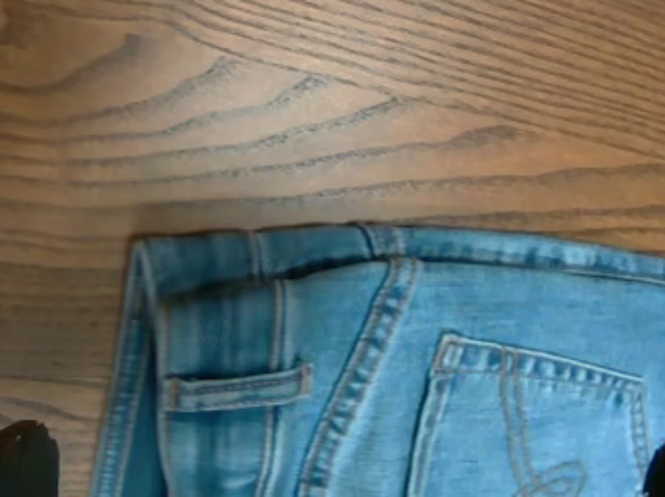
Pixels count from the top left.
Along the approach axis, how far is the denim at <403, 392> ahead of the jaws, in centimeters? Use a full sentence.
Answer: Along the tool axis, the denim at <403, 392> sits beyond the tool tip by 12 centimeters.
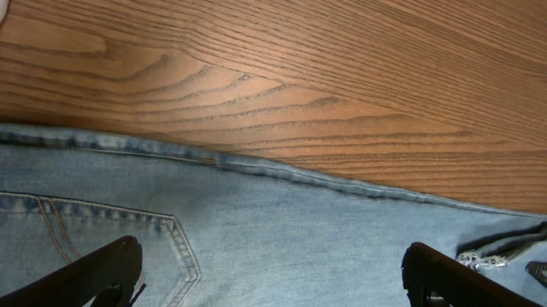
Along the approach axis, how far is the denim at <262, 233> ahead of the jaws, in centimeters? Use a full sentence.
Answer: Along the tool axis, the denim at <262, 233> sits beyond the tool tip by 13 centimeters.
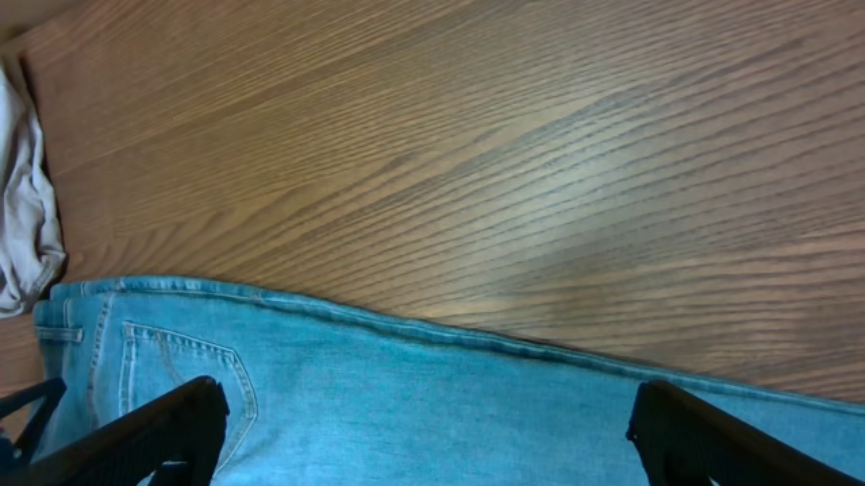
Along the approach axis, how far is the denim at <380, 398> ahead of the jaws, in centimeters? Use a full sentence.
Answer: Along the tool axis, the denim at <380, 398> sits beyond the tool tip by 19 centimeters.
